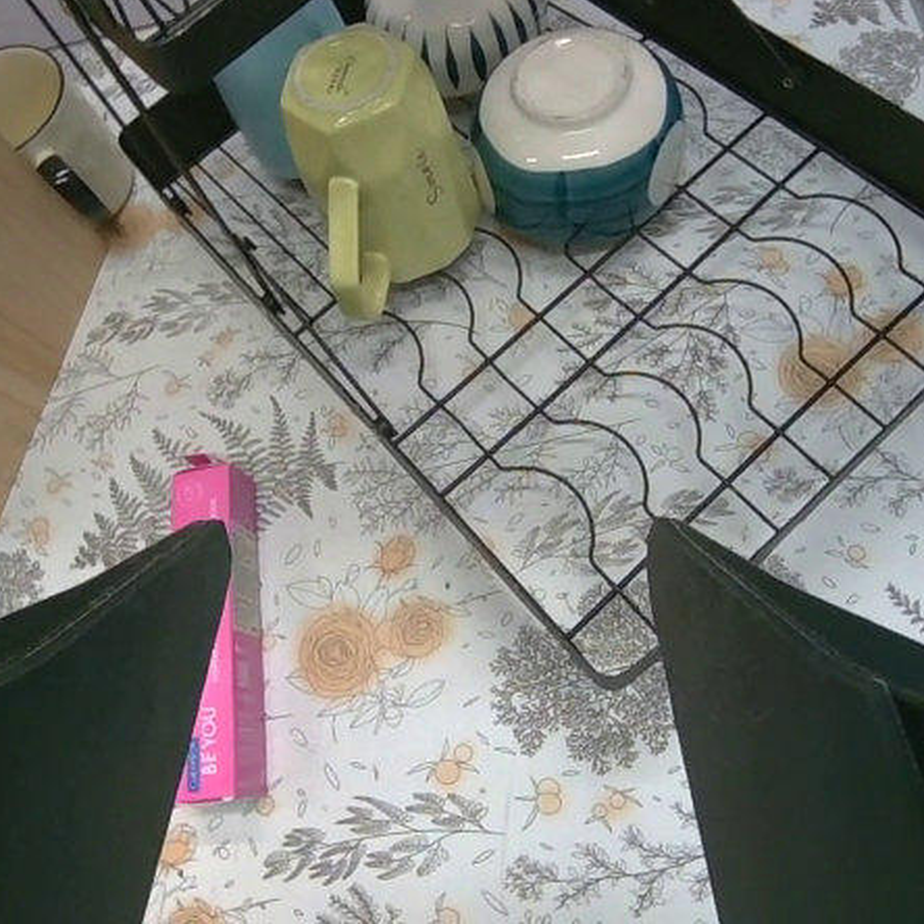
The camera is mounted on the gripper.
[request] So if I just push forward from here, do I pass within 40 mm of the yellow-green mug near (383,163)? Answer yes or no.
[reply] no
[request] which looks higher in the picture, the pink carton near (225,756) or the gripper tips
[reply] the gripper tips
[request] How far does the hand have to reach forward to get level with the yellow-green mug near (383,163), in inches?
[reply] 9.8 in
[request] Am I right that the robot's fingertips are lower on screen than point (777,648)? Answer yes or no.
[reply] no
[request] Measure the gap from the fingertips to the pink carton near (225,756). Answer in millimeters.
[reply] 262 mm
